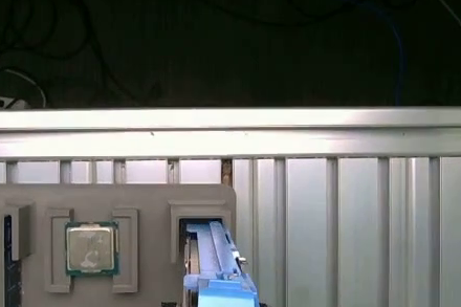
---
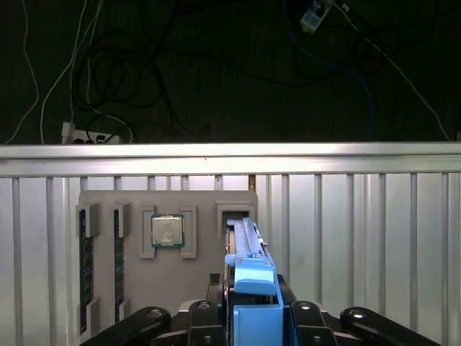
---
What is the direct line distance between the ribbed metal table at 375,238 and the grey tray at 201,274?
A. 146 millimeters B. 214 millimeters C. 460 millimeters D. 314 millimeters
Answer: B. 214 millimeters
